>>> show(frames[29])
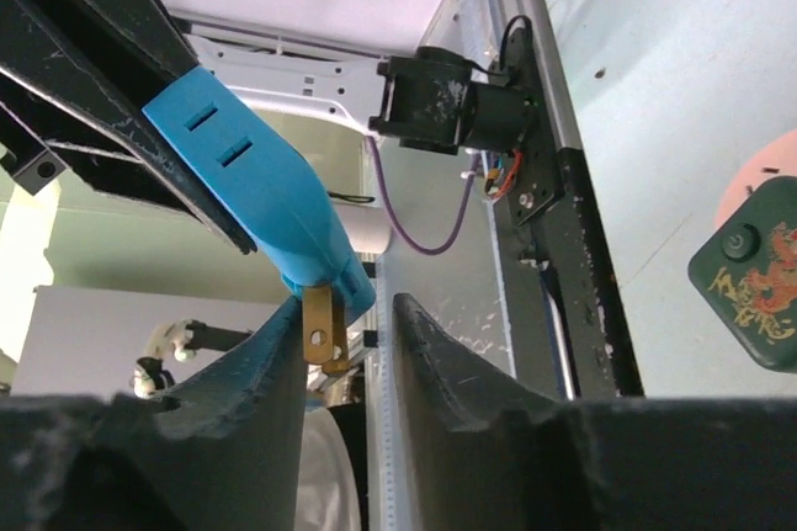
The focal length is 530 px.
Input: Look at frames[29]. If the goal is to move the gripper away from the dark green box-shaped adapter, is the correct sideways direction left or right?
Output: Left
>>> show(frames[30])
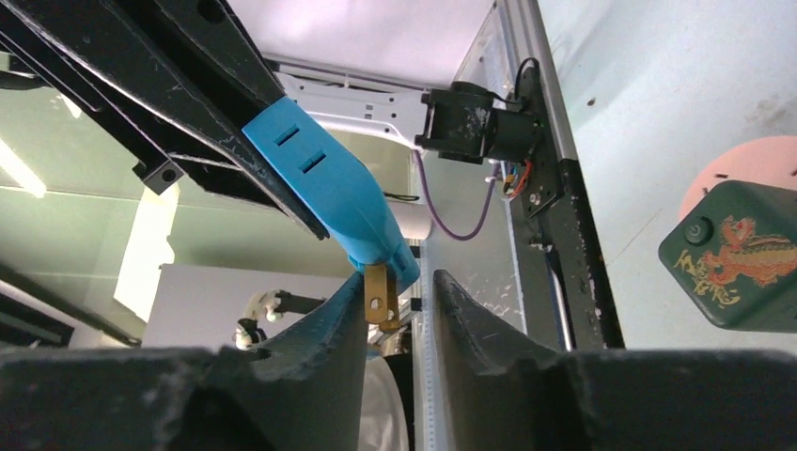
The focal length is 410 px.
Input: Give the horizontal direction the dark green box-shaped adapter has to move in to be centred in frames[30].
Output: Left
